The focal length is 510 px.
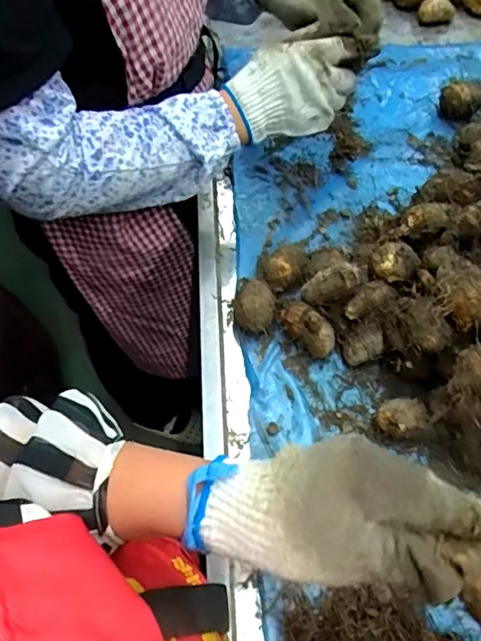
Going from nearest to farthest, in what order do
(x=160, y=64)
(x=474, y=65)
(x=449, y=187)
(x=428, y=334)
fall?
(x=428, y=334) < (x=160, y=64) < (x=449, y=187) < (x=474, y=65)

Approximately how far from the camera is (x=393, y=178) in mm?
664

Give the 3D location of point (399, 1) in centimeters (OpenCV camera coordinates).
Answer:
(24.7, -49.3, 81.5)

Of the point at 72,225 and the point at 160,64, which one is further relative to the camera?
the point at 72,225

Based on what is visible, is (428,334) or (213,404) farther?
(213,404)

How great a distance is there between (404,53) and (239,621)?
2.574ft

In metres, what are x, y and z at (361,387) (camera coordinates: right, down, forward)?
(0.126, 0.069, 0.530)

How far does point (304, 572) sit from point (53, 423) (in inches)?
6.57

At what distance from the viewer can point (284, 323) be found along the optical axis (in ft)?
1.754

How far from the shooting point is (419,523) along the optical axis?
0.244 m

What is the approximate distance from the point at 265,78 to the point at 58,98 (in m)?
0.202

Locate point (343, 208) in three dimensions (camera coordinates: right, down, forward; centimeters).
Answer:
(12.8, -13.8, 64.2)

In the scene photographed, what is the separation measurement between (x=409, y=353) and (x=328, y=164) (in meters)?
0.333

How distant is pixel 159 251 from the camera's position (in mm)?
656

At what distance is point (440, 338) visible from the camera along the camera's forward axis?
431 millimetres

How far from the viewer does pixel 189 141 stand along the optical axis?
0.502 meters

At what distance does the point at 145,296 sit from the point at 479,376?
46.0 centimetres

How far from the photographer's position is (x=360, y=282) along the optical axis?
0.516 m

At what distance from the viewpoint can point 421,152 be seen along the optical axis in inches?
26.88

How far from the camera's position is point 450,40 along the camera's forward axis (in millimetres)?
808

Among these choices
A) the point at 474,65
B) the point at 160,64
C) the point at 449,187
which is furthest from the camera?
the point at 474,65

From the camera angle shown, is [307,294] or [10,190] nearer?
[10,190]

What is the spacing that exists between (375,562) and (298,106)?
0.443 m
